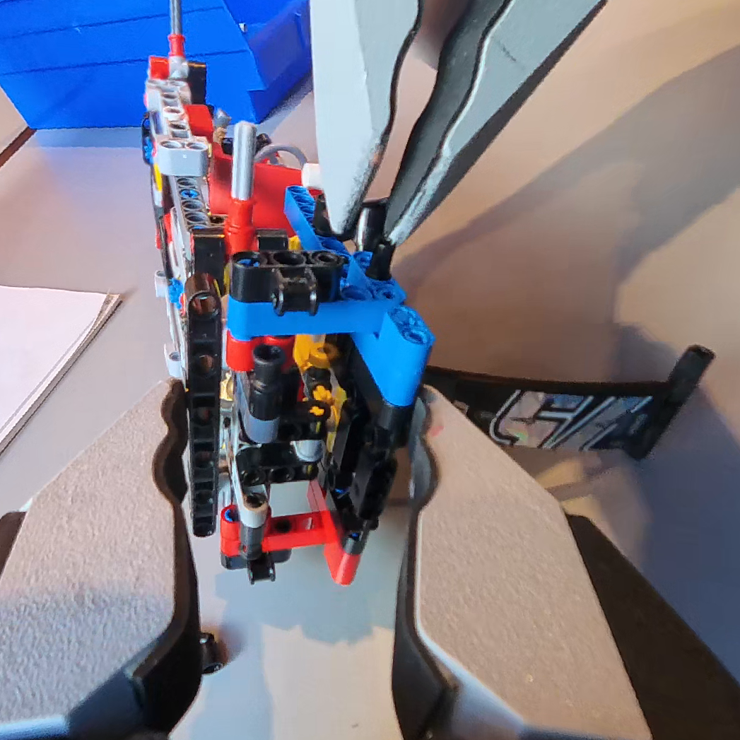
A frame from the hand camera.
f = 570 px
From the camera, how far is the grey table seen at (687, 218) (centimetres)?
28.4 cm
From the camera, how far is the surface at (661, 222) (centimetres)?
28.5 cm
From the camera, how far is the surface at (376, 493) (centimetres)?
14.0 cm
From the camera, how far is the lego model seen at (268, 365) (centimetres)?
12.0 cm
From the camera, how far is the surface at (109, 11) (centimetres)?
40.8 cm
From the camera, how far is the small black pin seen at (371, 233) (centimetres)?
14.8 cm
